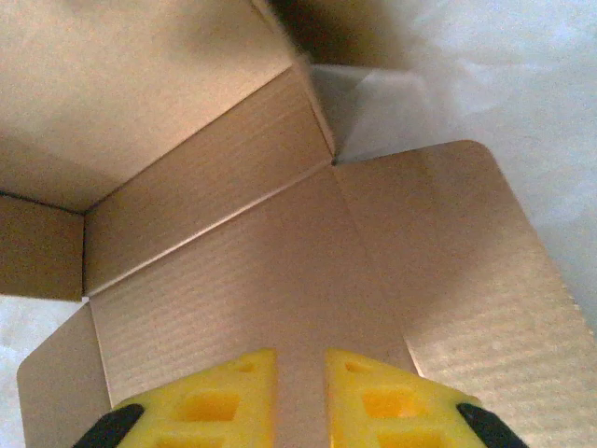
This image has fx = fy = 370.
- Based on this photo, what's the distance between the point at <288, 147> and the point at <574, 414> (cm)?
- It's about 12.5 cm.
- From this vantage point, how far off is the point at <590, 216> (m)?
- Maybe 0.103 m.
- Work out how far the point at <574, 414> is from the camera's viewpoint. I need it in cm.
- Estimated at 9.9 cm.
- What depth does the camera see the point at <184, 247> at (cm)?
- Roughly 16.8 cm from the viewpoint.
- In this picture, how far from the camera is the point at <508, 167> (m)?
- It's about 0.113 m away.
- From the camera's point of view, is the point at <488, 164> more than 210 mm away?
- no
